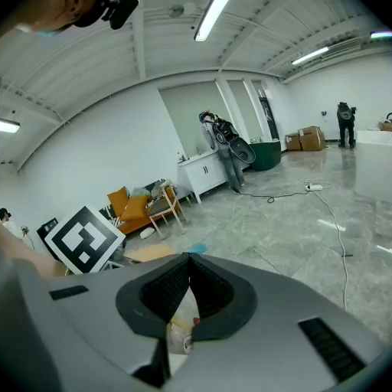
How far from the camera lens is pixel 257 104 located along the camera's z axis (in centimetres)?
265.9

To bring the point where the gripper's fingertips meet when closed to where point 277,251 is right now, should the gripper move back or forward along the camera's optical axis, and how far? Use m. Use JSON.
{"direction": "forward", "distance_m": 0.629}

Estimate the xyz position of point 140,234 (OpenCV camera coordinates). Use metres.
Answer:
(-0.896, 0.629, 1.694)

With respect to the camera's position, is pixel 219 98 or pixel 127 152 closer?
pixel 127 152

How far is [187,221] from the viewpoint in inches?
66.08

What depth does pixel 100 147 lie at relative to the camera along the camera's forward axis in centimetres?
174.2

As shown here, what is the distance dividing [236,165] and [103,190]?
2.618 metres

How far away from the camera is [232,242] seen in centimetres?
101.9

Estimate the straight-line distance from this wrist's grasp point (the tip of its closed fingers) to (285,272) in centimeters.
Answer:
88.4

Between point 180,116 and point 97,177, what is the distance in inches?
84.35

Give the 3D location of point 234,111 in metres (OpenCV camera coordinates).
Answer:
(0.995, -2.116, 2.481)

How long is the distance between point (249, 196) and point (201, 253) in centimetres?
112.9

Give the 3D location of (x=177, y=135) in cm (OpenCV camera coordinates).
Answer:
(-37.6, -123.9, 219.3)

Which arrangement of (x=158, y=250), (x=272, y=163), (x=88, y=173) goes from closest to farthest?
(x=158, y=250), (x=88, y=173), (x=272, y=163)

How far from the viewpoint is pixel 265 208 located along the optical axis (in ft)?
4.138

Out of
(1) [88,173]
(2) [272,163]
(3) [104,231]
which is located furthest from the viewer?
(2) [272,163]

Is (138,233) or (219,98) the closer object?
(138,233)

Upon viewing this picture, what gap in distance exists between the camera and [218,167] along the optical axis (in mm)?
2106

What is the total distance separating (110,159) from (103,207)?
987 mm

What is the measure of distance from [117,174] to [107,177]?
0.711 ft

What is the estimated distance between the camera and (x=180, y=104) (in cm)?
212.8

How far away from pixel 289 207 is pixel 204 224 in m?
1.043

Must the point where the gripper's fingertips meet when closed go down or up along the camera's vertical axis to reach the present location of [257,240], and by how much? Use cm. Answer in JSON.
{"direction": "down", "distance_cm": 33.6}

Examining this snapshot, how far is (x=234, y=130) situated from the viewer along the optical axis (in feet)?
5.464

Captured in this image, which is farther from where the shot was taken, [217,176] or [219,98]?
[219,98]

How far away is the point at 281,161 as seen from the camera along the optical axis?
2.520 metres

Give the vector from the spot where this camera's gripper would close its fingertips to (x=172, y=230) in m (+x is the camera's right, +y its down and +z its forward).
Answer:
(-0.324, 0.442, 1.504)
